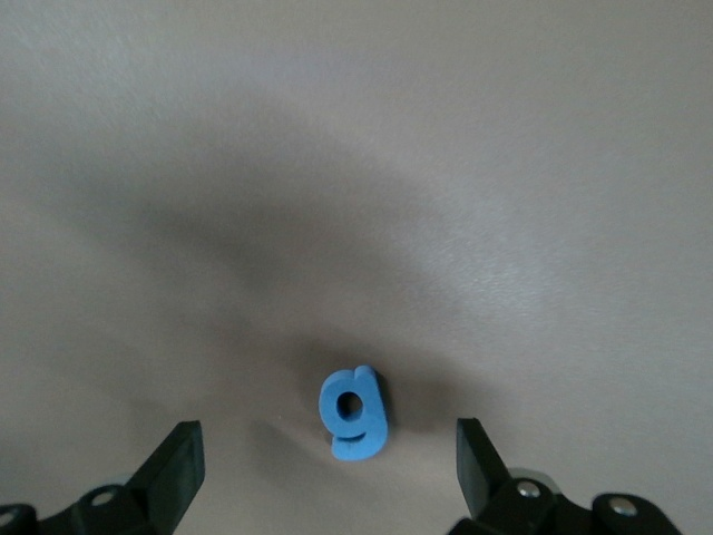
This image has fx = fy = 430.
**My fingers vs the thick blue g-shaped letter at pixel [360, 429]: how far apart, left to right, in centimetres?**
right: 1.1 cm

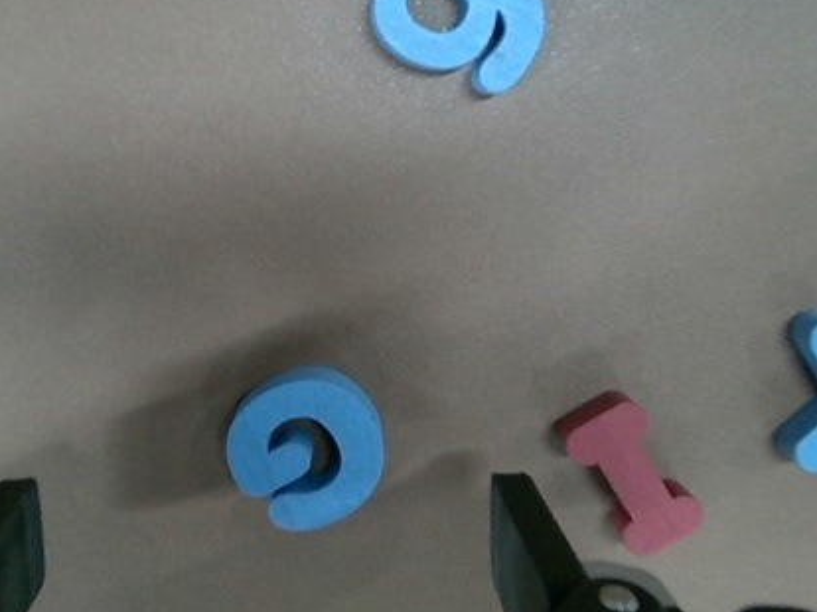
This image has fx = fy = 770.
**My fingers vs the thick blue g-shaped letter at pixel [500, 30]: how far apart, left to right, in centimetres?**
right: 4.6 cm

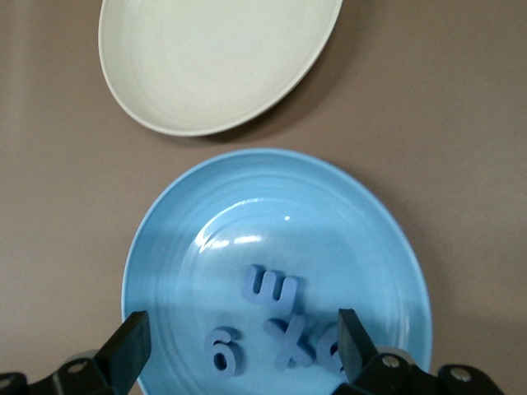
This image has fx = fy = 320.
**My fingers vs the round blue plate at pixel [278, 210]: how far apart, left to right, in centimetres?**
right: 2.0 cm

